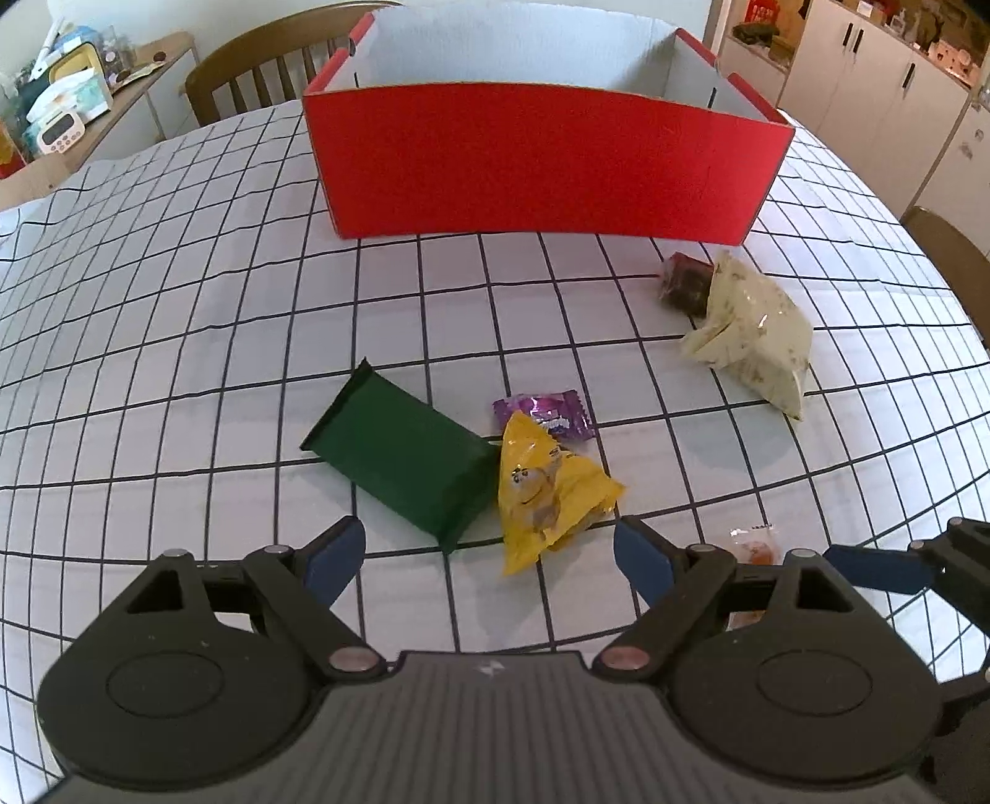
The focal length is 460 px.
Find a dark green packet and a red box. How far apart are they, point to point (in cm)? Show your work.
Dark green packet: pixel (427, 467), depth ~ 19.4 cm
Red box: pixel (458, 115), depth ~ 19.7 cm
Difference in the image plane ~ 17.2 cm
Depth difference = 19.7 - 19.4 = 0.3 cm
Total distance = sqrt(difference in the image plane**2 + depth difference**2) = sqrt(17.2**2 + 0.3**2) = 17.2 cm
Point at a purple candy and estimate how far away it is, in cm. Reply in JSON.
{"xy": [562, 414], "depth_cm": 21.4}
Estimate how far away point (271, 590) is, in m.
0.07
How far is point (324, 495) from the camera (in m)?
0.20
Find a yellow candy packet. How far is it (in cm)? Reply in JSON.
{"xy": [551, 490], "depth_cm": 16.6}
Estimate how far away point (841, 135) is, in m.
1.42
